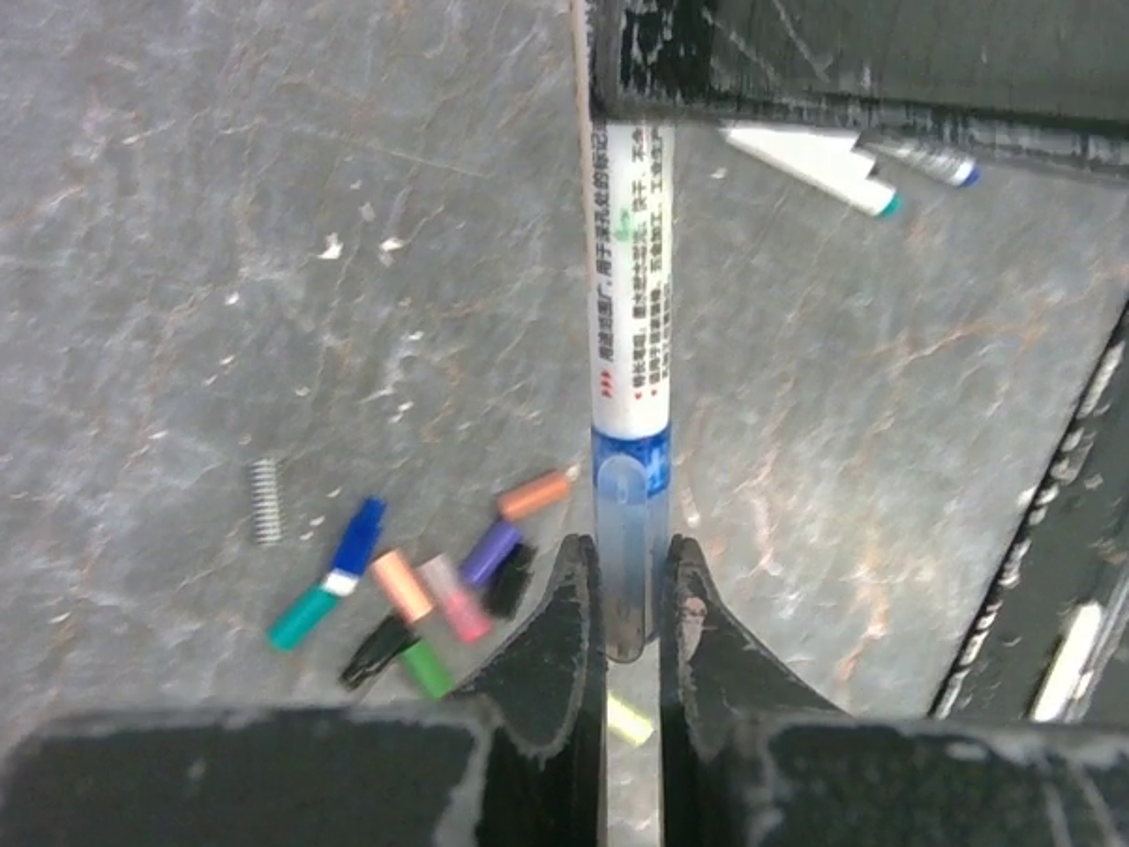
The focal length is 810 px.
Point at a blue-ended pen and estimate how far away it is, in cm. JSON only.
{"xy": [627, 148], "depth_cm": 9.4}
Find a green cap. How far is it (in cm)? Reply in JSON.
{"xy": [422, 666], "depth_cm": 33.7}
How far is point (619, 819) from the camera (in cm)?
36.0
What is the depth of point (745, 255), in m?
0.394
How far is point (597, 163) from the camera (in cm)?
9.6
